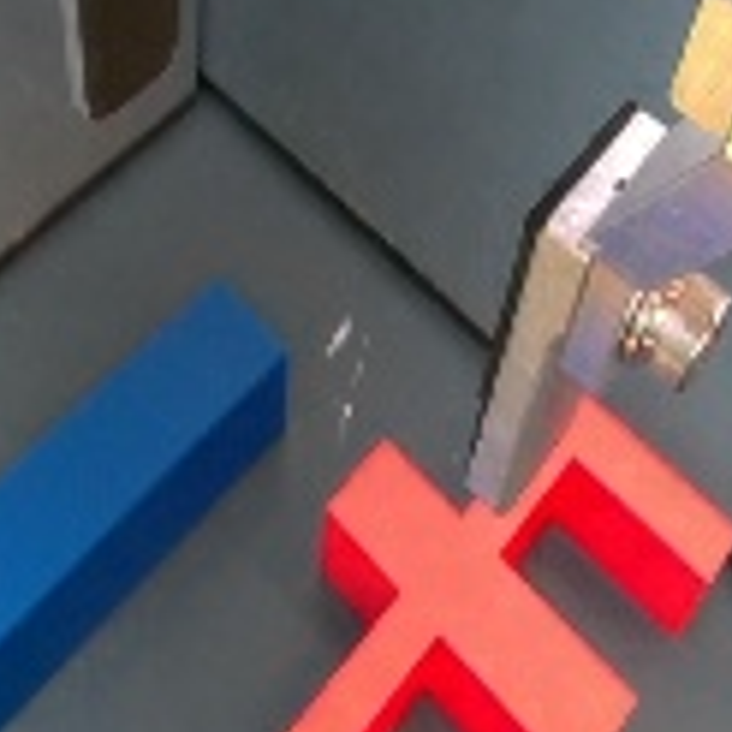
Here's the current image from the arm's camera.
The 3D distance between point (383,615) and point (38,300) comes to eighteen centimetres.
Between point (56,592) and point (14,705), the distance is four centimetres.
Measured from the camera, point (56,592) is twenty-eight centimetres away.
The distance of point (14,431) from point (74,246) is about eight centimetres.
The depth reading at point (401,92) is forty centimetres.
